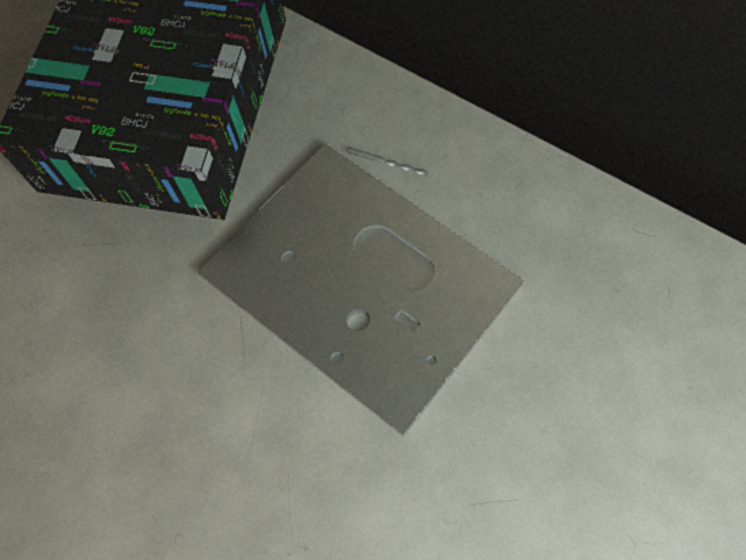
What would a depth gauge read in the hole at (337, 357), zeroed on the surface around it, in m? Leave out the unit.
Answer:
0.006
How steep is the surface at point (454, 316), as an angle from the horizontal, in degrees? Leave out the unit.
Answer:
0
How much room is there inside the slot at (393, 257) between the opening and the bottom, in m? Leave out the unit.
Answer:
0.004
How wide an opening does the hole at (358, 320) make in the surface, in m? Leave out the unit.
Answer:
0.019
